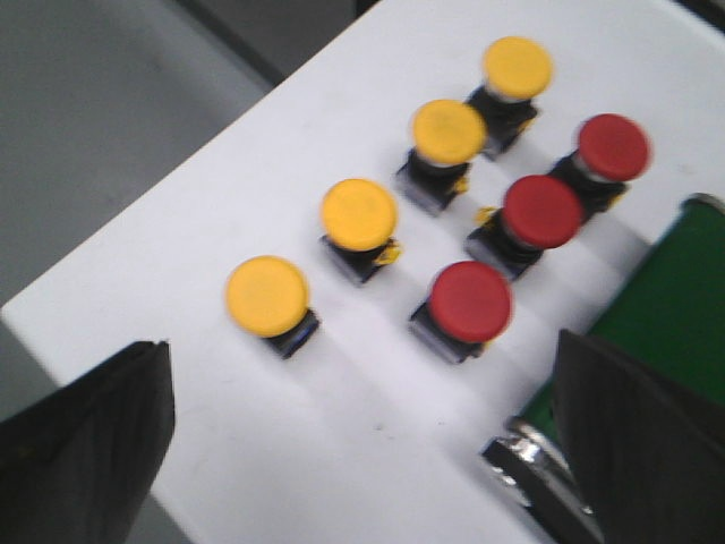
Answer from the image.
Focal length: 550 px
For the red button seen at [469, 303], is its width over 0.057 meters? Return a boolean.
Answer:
false
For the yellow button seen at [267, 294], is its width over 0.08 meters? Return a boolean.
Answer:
false
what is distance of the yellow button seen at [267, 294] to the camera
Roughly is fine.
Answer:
25 centimeters, roughly.
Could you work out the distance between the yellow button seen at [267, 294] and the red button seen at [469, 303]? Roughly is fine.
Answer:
About 9 centimeters apart.
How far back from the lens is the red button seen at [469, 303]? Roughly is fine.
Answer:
I'd say 25 centimeters.
